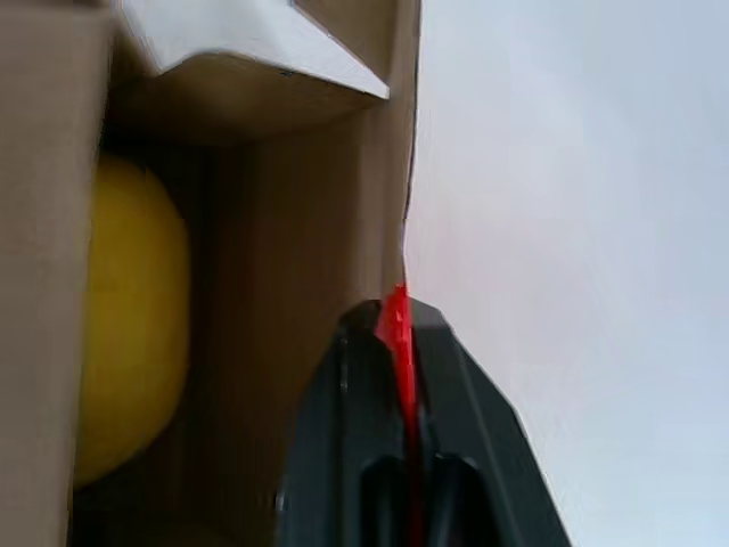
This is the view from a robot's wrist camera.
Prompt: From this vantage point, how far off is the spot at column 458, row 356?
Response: 2.7 in

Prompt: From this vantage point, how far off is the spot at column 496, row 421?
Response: 2.4 in

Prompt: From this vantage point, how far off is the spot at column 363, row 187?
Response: 4.1 in

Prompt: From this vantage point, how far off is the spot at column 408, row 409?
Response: 2.4 in

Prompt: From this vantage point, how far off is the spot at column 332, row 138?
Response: 4.4 in

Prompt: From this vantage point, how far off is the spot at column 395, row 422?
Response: 2.3 in

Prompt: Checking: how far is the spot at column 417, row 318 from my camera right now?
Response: 2.9 in

